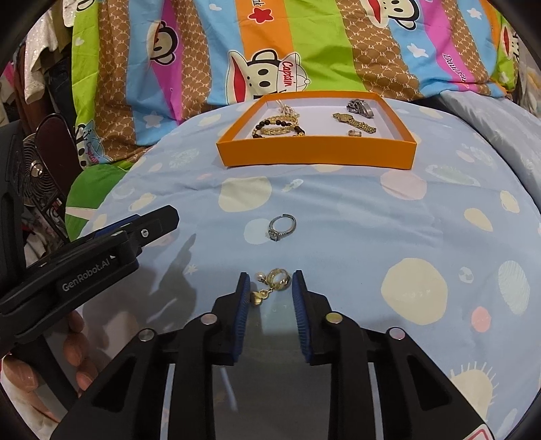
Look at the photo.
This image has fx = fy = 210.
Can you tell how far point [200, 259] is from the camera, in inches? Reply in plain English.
Estimated at 6.1in.
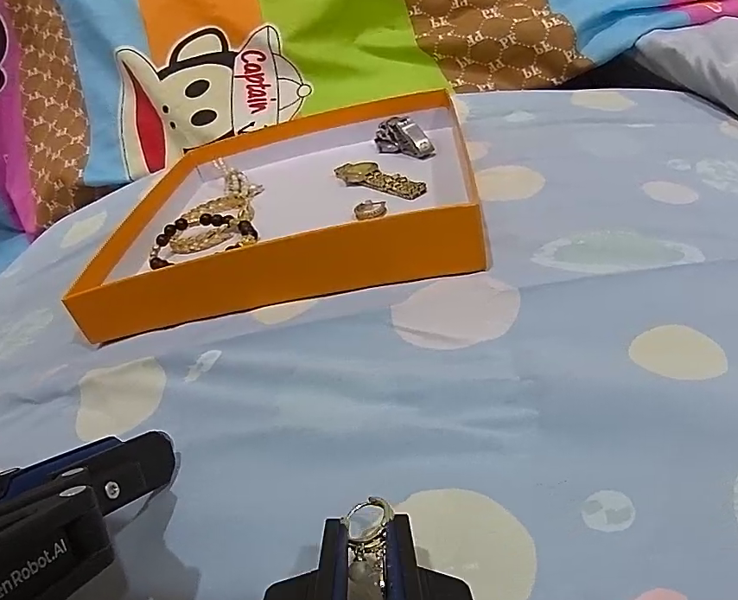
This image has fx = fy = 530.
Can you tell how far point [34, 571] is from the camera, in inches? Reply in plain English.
Estimated at 3.2in.
